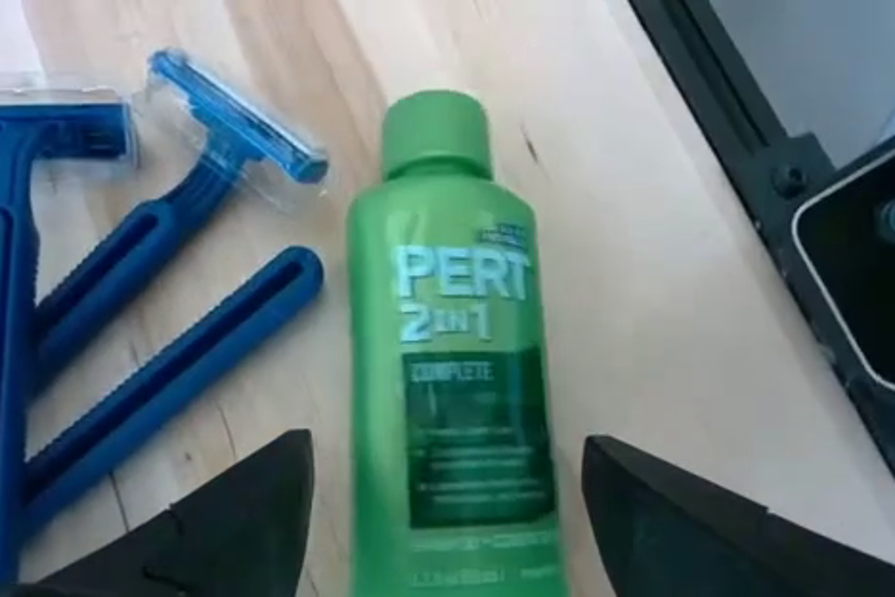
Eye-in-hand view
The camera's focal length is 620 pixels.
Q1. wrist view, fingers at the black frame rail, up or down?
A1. up

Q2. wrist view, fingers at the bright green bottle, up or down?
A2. up

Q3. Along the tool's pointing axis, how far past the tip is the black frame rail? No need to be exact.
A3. about 52 mm

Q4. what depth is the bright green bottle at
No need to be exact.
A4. about 101 mm

